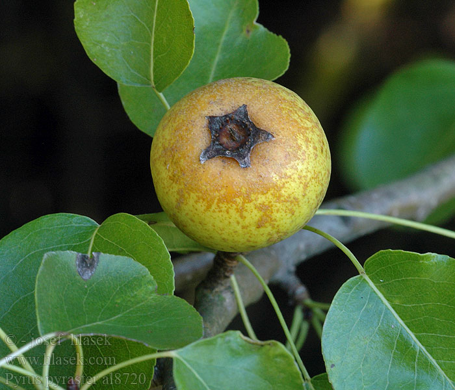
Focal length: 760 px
| sensor-to-green leaf at 110,301 distance | 5.0 inches. |
| the brown calyx remnant observed depth | 5.0 inches. |
| the spot at 388,299 depth (from camera) | 5.5 inches. |
| the yellow-green pear distance from lens | 4.9 inches. |
